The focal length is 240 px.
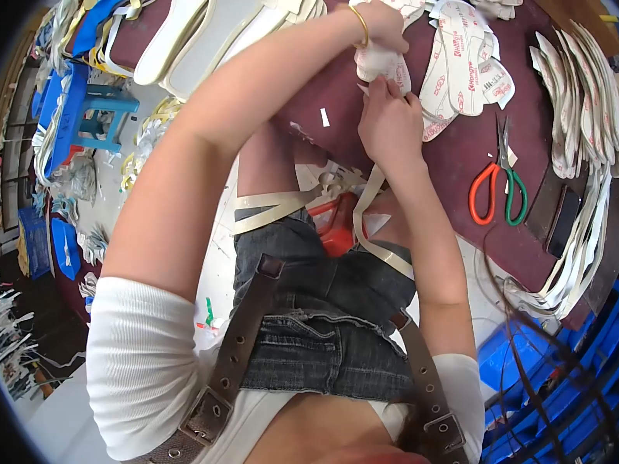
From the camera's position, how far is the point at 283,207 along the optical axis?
448 mm

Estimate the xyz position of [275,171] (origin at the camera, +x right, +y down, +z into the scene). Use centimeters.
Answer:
(-6.6, -11.5, 44.1)

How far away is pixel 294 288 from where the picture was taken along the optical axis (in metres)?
0.363

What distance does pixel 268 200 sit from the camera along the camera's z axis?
17.71 inches

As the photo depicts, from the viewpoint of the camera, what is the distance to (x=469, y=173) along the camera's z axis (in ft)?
1.008

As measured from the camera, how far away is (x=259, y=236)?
439 millimetres

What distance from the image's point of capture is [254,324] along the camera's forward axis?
193 mm

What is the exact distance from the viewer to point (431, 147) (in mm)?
309

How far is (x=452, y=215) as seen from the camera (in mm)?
329

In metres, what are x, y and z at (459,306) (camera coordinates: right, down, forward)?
(0.191, 0.098, 0.250)

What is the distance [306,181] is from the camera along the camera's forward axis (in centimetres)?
100.0

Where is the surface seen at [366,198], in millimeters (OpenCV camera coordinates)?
(102, -61, 417)

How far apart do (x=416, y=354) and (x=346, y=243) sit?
34.4 centimetres
